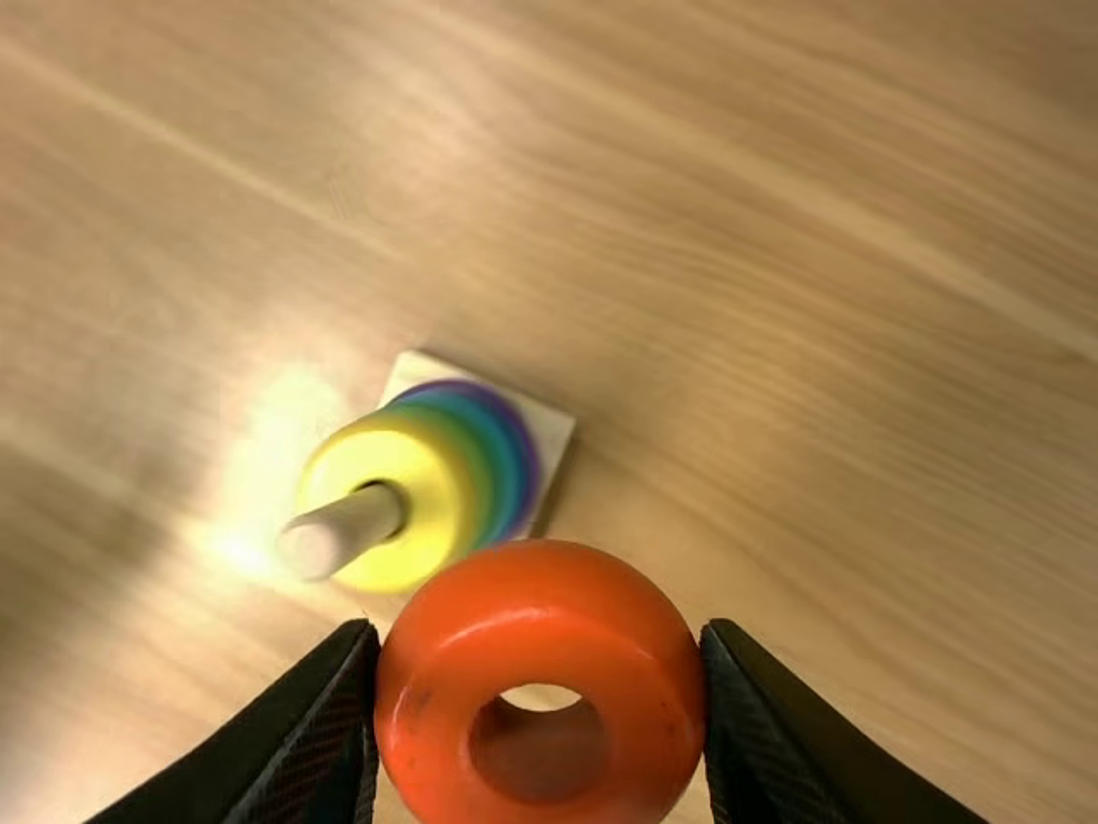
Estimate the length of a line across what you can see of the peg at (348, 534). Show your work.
Physical size ~ 1.3 cm
Edges: (328, 503), (361, 555)
Size in the image = sqrt((361 - 328)**2 + (555 - 503)**2) = 62 px
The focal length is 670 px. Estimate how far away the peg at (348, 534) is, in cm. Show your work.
Distance = focal length * physical size / size in the image = 670 * 1.3 / 62 = 14.0 cm
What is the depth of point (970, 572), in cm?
31.1
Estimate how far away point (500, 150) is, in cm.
31.2
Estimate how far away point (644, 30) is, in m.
0.308
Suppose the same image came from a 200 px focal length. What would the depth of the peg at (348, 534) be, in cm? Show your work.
Distance = focal length * physical size / size in the image = 200 * 1.3 / 62 = 4.2 cm
